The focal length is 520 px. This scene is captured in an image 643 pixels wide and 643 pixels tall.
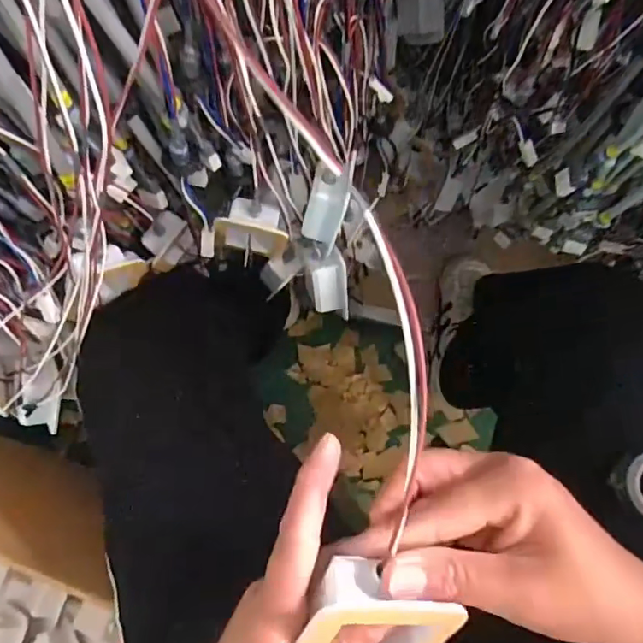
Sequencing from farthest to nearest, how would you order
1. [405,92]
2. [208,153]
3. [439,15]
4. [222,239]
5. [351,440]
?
[351,440]
[405,92]
[439,15]
[222,239]
[208,153]

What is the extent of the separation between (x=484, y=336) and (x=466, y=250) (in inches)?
6.76

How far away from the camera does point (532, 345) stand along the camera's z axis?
67.2 cm

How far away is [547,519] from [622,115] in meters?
0.39

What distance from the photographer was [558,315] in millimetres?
642

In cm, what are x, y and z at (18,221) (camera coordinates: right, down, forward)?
(-23.2, -7.6, 40.0)

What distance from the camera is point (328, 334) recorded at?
1.00m

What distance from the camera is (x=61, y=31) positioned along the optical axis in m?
0.31

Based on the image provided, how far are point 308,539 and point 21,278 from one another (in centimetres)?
34.1

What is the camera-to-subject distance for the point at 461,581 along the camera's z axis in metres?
0.21

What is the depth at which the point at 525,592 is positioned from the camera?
209 mm

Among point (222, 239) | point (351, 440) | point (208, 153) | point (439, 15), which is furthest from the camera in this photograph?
point (351, 440)

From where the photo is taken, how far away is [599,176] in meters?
0.51

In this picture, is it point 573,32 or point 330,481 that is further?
point 573,32

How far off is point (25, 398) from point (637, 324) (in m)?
0.64

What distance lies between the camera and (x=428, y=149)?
786 millimetres

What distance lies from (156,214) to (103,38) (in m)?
0.19

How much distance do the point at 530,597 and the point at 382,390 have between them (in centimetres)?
76.9

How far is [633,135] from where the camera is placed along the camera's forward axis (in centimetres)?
42.7

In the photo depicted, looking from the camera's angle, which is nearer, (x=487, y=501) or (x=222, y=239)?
(x=487, y=501)

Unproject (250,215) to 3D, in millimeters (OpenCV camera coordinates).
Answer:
(-62, -92, 451)

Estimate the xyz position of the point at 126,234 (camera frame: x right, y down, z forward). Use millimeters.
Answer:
(-193, -86, 519)
